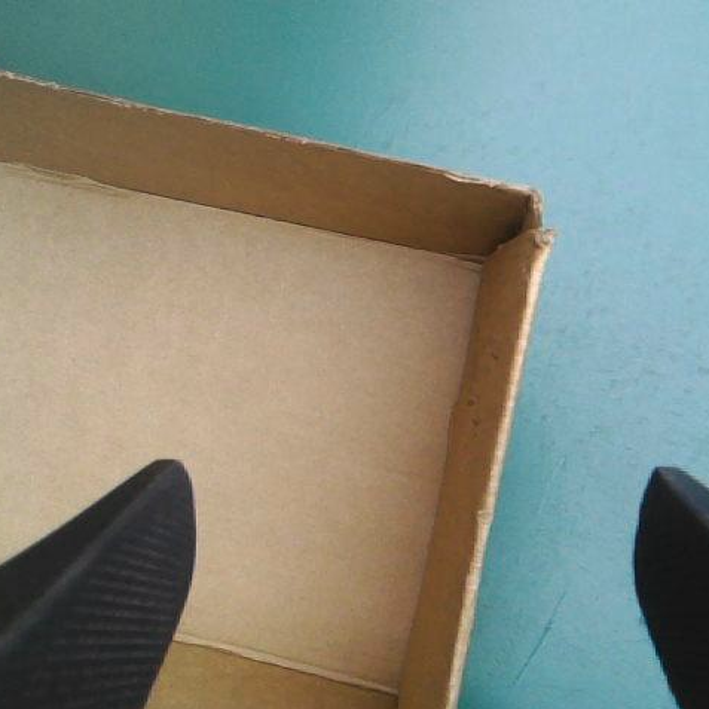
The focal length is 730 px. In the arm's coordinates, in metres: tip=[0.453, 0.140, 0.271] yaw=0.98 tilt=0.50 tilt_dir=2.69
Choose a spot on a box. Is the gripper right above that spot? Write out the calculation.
Box: pixel (293, 315)
Spot straight below the gripper: (438, 467)
Error right in the image ≈ -0.053 m
Error up in the image ≈ 0.052 m
Image right, in the arm's axes = (cos(yaw), sin(yaw)) = (cos(0.98), sin(0.98)) = (0.557, 0.830)
Image up, in the arm's axes = (-sin(yaw), cos(yaw)) = (-0.830, 0.557)
Move = error right × image right + error up × image up = -0.053 × (0.557, 0.830) + 0.052 × (-0.830, 0.557) = (-0.073, -0.015) m
Goal = tip + move = (0.453, 0.140) + (-0.073, -0.015) = (0.380, 0.125) m
Length of the move = √((-0.073)² + (-0.015)²) = 0.075 m
Lined up (within 0.02 m)? 0.075 ≥ 0.02, so no
